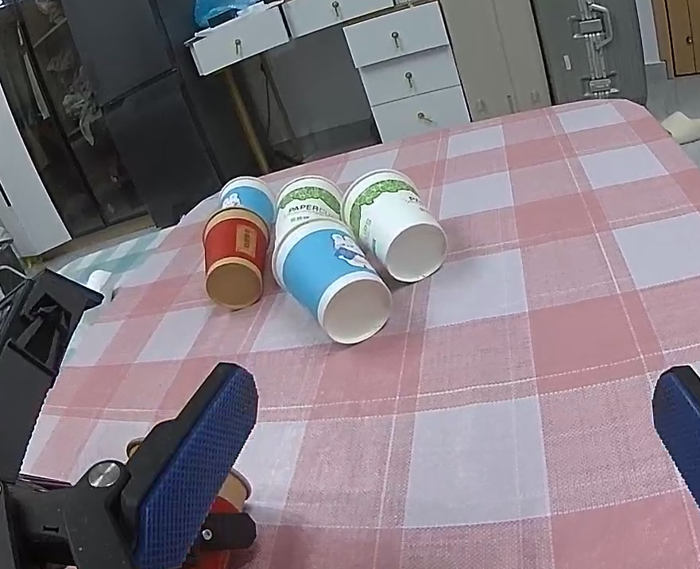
Does pixel <675, 410> or pixel <483, 443> sit farther from the camera?
Pixel <483, 443> is more distant.
Which is at a greater distance from the camera, pixel <403, 497> or pixel <335, 419>?
The more distant is pixel <335, 419>.
is the camera less than 90 cm away from pixel <390, 131>
(Y/N)
N
What's the camera's distance to pixel <110, 481>?
About 7.4 cm.
